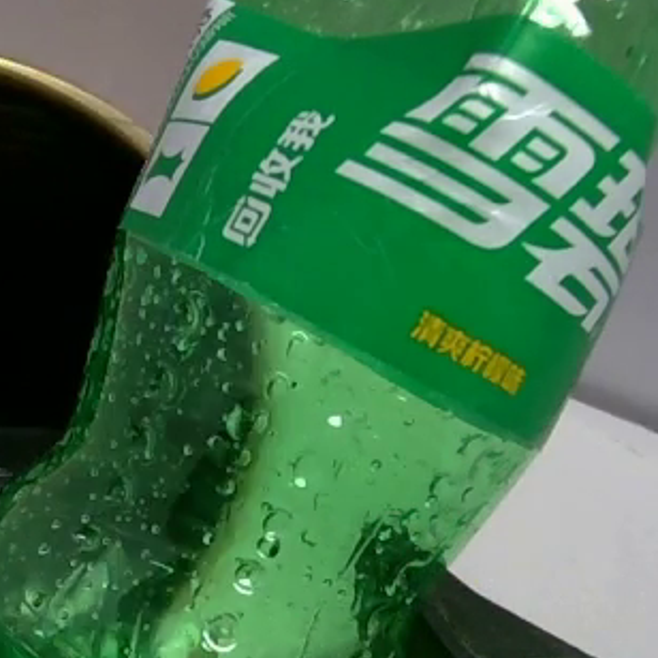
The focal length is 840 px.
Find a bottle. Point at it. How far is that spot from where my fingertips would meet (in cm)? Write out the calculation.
Where the fingertips would meet: at (188, 545), depth: about 14.9 cm
Bottle: at (379, 229), depth: about 7.9 cm
Ahead = object depth - fingertip depth = 7.9 - 14.9 = -7.0 cm
Right of the fingertips: about 2.0 cm
Down from the fingertips: about -3.8 cm
Straight-line distance = sqrt(ahead^2 + right^2 + down^2) = sqrt((-7.0)^2 + 2.0^2 + (-3.8)^2) = 8.2 cm
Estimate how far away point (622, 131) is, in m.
0.079
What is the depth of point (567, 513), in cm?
58.7
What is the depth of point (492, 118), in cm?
7.6
